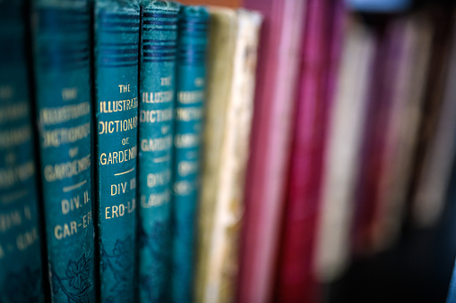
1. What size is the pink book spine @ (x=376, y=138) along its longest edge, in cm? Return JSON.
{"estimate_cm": 23.3}
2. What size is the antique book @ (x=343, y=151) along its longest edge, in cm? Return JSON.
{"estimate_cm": 24.7}
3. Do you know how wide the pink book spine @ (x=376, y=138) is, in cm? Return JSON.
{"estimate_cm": 2.6}
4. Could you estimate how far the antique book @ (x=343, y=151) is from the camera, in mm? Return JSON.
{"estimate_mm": 389}
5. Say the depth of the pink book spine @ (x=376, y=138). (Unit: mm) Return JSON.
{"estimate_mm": 415}
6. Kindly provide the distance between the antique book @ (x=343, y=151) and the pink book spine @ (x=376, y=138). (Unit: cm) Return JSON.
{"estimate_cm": 5.0}
